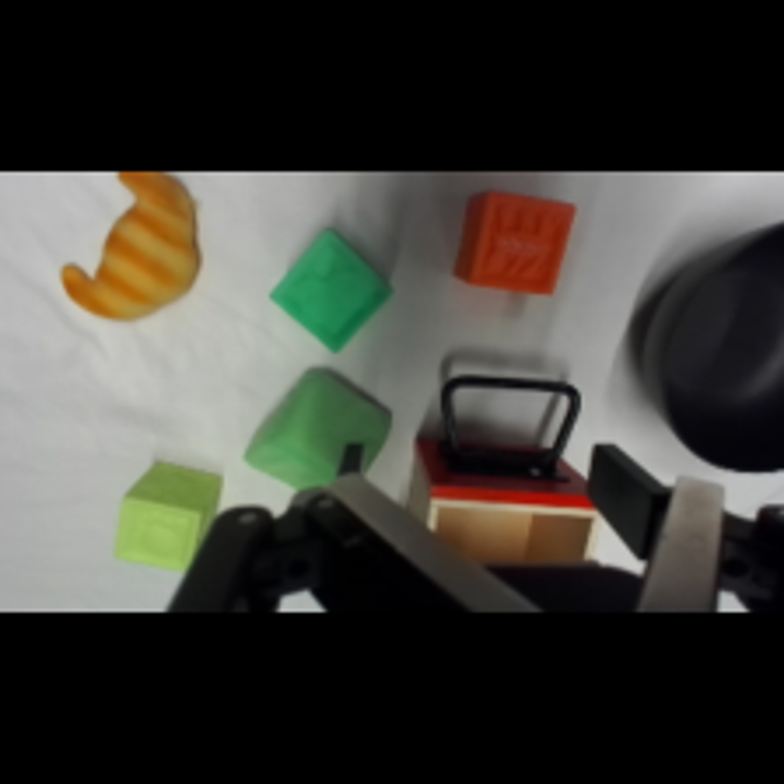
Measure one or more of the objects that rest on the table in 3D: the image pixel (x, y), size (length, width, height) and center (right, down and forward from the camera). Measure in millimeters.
- orange block: [512, 243], [60, 55, 52], [77, -99, 288] mm
- toy croissant: [152, 257], [109, 70, 26], [-172, -93, 291] mm
- lime green block: [306, 439], [92, 84, 45], [-55, 37, 329] mm

